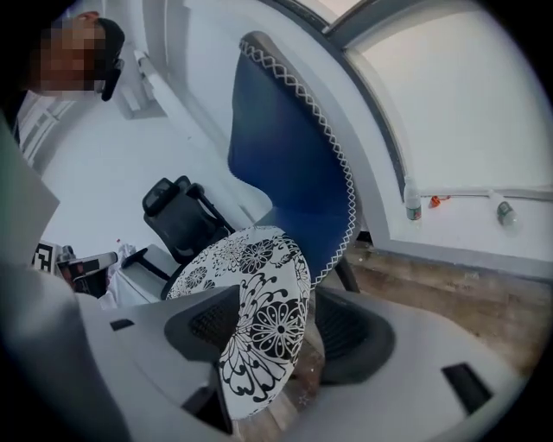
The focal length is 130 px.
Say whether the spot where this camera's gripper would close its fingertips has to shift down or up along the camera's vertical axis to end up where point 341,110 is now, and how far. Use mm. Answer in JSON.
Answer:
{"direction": "up", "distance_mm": 344}

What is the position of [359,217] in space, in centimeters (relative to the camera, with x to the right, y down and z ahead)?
(11.7, -0.6, 17.1)

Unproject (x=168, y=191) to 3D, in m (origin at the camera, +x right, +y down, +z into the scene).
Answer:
(-0.831, -0.237, 0.823)

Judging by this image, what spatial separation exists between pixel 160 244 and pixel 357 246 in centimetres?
143.3

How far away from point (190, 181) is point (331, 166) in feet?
3.94

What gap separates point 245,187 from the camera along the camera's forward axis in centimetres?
77.9

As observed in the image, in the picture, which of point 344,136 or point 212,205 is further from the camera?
point 212,205

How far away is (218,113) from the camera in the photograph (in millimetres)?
637

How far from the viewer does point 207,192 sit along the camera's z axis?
1056 millimetres

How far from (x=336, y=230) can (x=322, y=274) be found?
0.224 feet

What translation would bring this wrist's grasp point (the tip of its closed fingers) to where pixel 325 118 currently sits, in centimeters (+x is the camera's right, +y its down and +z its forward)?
(5.6, -15.8, 0.2)

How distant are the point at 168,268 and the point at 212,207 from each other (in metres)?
0.78

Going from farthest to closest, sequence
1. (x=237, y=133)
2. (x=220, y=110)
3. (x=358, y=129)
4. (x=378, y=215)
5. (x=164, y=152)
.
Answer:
(x=164, y=152) → (x=220, y=110) → (x=378, y=215) → (x=237, y=133) → (x=358, y=129)

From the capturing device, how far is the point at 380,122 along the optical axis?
34.3 centimetres

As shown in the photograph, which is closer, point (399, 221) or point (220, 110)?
point (399, 221)

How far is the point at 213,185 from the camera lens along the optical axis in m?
1.07

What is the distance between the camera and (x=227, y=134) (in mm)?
741

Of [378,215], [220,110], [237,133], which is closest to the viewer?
[237,133]

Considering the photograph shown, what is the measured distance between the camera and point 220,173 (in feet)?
2.35

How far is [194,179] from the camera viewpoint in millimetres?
998

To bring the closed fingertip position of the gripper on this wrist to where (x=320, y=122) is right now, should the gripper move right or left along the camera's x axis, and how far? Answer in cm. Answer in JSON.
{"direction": "right", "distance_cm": 5.2}

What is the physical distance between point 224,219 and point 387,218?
81.6 centimetres

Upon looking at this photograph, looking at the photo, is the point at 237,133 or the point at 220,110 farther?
the point at 220,110

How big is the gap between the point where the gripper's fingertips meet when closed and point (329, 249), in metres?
0.10

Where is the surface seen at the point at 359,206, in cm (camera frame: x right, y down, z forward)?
(11.6, -2.2, 16.8)

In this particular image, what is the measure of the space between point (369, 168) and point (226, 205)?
1087mm

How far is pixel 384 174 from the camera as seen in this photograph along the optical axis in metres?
0.35
